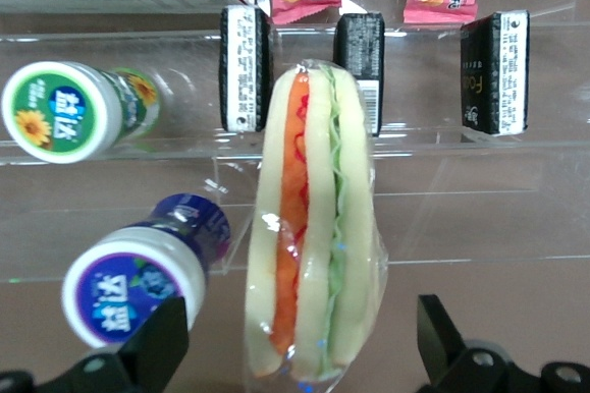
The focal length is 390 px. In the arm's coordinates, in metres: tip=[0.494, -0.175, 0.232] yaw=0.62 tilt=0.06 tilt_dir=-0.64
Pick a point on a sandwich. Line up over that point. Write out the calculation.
Sandwich: at (316, 276)
Where the gripper would land: (305, 299)
Gap right in the image ≈ 0.004 m
Gap up in the image ≈ 0.007 m
Image right, in the arm's axes = (cos(yaw), sin(yaw)) = (cos(0.62), sin(0.62)) = (0.814, 0.581)
Image up, in the arm's axes = (-sin(yaw), cos(yaw)) = (-0.581, 0.814)
Move = gap right × image right + gap up × image up = 0.004 × (0.814, 0.581) + 0.007 × (-0.581, 0.814) = (-0.001, 0.008) m
Target = tip + move = (0.494, -0.175) + (-0.001, 0.008) = (0.493, -0.167) m
Distance to move = √((-0.001)² + 0.008²) = 0.008 m
Lined up already (within 0.02 m)? 0.008 < 0.02, so yes
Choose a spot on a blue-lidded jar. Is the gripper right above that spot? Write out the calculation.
Blue-lidded jar: at (155, 260)
Where the gripper would land: (305, 299)
Gap right in the image ≈ -0.062 m
Gap up in the image ≈ 0.015 m
Image right, in the arm's axes = (cos(yaw), sin(yaw)) = (cos(0.62), sin(0.62)) = (0.814, 0.581)
Image up, in the arm's axes = (-sin(yaw), cos(yaw)) = (-0.581, 0.814)
Move = gap right × image right + gap up × image up = -0.062 × (0.814, 0.581) + 0.015 × (-0.581, 0.814) = (-0.059, -0.024) m
Target = tip + move = (0.494, -0.175) + (-0.059, -0.024) = (0.435, -0.199) m
Distance to move = √((-0.059)² + (-0.024)²) = 0.064 m
Lined up (within 0.02 m)? 0.064 ≥ 0.02, so no
